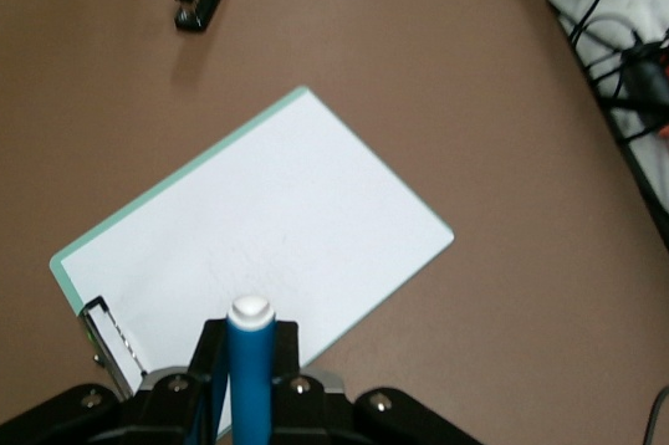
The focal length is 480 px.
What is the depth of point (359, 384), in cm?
38.5
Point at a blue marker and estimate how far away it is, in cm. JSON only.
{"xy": [250, 317], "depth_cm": 14.7}
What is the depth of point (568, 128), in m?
0.472
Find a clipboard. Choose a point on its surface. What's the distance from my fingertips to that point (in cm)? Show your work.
Where the fingertips would meet: pixel (253, 352), depth: about 16.4 cm
Clipboard: pixel (286, 213), depth: about 45.3 cm
Forward = object depth - fingertip depth = 45.3 - 16.4 = 28.9 cm
Right of the fingertips: about 1.2 cm
Down from the fingertips: about -2.6 cm
Straight-line distance = sqrt(forward^2 + right^2 + down^2) = sqrt(28.9^2 + 1.2^2 + (-2.6)^2) = 29.0 cm
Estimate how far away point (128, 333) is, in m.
0.414
